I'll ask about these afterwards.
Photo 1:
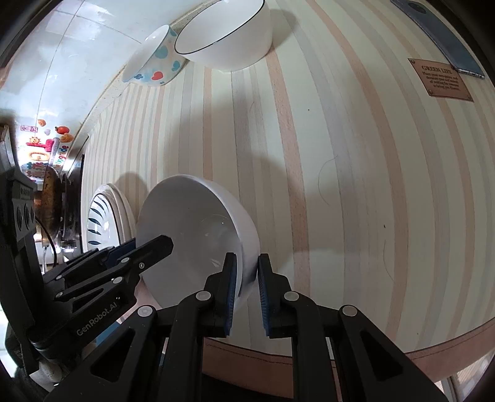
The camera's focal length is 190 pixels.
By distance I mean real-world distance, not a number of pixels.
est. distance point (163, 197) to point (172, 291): 0.084 metres
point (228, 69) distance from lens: 0.170 metres
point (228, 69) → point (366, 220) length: 0.205 metres
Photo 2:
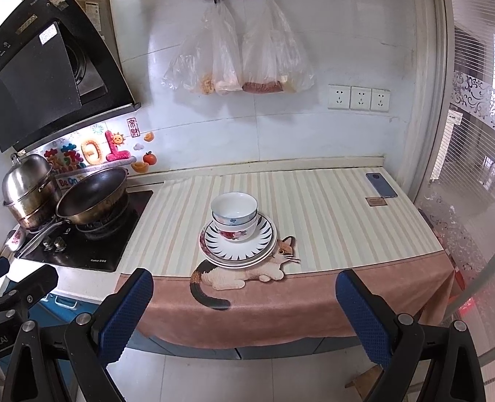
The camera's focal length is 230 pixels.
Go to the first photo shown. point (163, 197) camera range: 0.147 metres
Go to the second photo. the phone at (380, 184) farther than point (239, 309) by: 0.298 metres
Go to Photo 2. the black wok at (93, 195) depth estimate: 0.729 metres
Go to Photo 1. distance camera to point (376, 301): 0.110 metres
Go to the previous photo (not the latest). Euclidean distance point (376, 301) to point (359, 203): 0.080 metres
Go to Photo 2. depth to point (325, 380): 0.815 metres
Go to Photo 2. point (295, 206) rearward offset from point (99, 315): 0.650 metres
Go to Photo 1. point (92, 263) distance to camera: 0.119 metres
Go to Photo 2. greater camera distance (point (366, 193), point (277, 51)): Point (366, 193)
